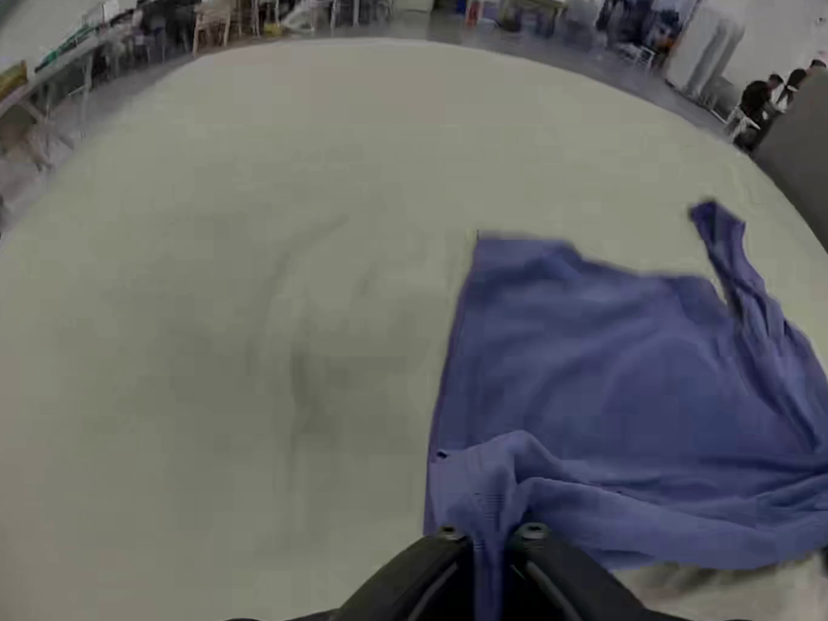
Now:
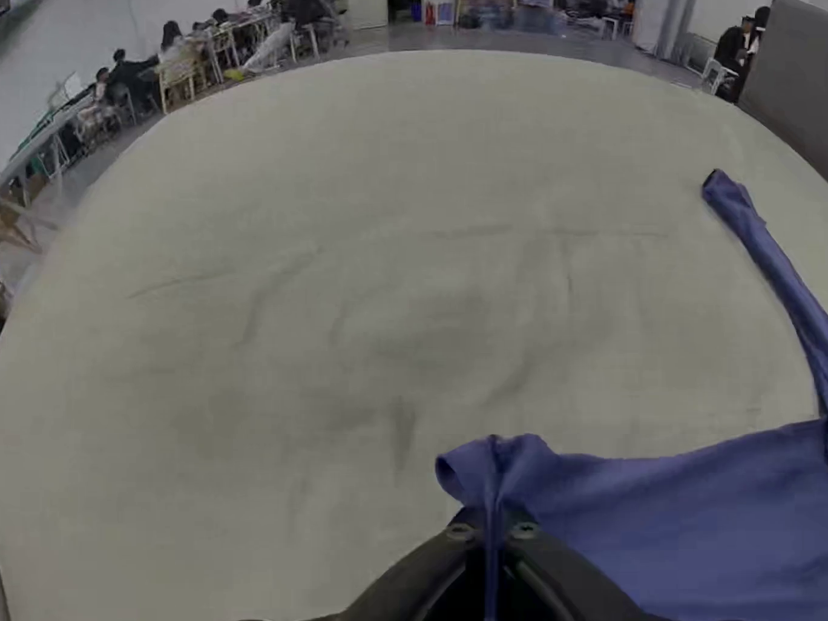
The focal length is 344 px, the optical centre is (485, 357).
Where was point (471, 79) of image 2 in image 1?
[504, 83]
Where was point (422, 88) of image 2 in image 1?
[456, 81]
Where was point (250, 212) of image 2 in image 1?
[275, 166]
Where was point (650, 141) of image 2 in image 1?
[661, 176]
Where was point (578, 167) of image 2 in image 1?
[592, 187]
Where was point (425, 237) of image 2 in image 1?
[444, 224]
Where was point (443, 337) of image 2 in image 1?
[450, 317]
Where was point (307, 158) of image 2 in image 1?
[337, 126]
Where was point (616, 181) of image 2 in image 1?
[624, 207]
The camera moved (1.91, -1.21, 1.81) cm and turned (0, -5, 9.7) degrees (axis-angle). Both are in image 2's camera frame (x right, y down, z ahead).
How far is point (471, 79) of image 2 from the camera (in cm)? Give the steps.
In image 1: (504, 83)
Lens distortion: too large to triangulate
Depth: about 52.0 cm
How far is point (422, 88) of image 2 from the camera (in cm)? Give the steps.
In image 1: (456, 81)
Lens distortion: too large to triangulate
Depth: about 48.4 cm
